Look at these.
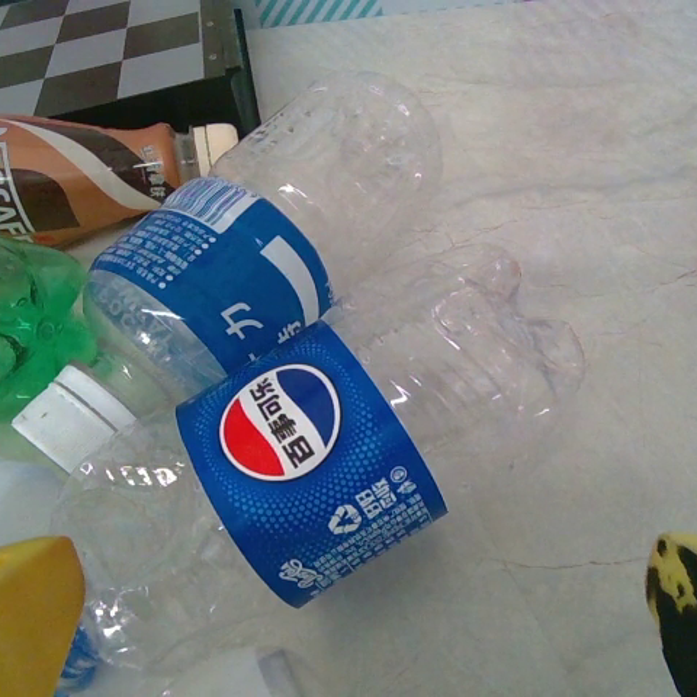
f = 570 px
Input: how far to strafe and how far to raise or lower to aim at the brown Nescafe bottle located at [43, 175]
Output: 12.3 centimeters to the left and 3.7 centimeters up
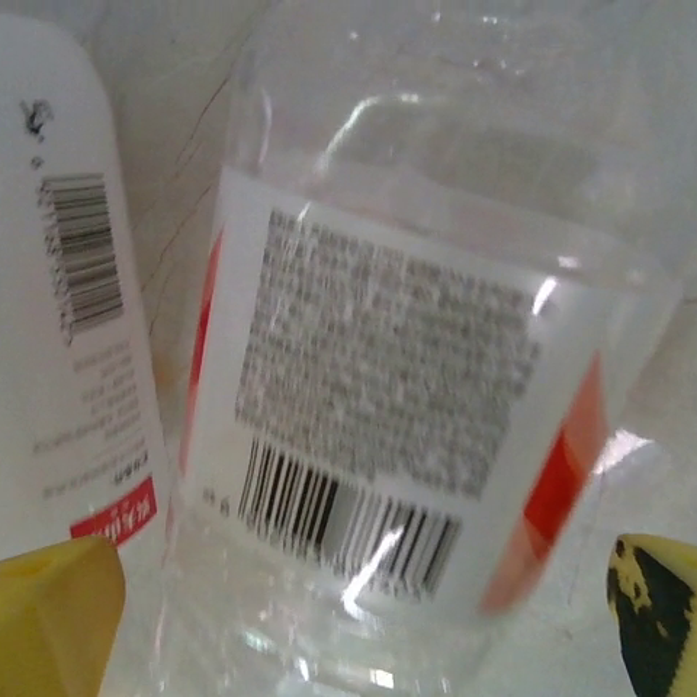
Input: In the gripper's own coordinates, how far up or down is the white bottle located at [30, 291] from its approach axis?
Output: 4.0 centimeters up
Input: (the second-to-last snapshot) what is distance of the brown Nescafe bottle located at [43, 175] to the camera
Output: 21.9 centimeters
